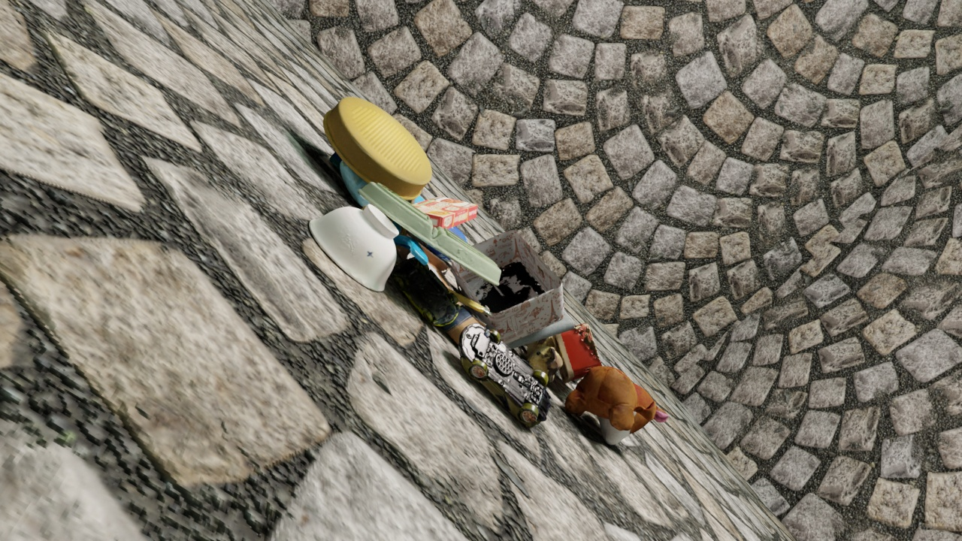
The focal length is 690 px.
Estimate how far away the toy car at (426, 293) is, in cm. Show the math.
Edge pixels: (400, 261), (451, 325)
Actual size parallel to the image plane ≈ 10.5 cm
Size in pixels = √((451 - 400)² + (325 - 261)²) = 82 px
Depth = focal length × actual size / size in pixels = 690 × 10.5 / 82 = 88.4 cm
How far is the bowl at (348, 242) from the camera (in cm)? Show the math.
Edge pixels: (311, 220), (382, 291)
Actual size parallel to the image plane ≈ 12.0 cm
Size in pixels = √((382 - 311)² + (291 - 220)²) = 100 px
Depth = focal length × actual size / size in pixels = 690 × 12.0 / 100 = 82.8 cm
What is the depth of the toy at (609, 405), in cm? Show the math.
Edge pixels: (591, 367), (662, 422)
Actual size parallel to the image plane ≈ 15.1 cm
Size in pixels = √((662 - 591)² + (422 - 367)²) = 90 px
Depth = focal length × actual size / size in pixels = 690 × 15.1 / 90 = 115.8 cm
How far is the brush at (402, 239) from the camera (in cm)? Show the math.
Edge pixels: (358, 203), (428, 265)
Actual size parallel to the image plane ≈ 12.4 cm
Size in pixels = √((428 - 358)² + (265 - 203)²) = 94 px
Depth = focal length × actual size / size in pixels = 690 × 12.4 / 94 = 91.0 cm
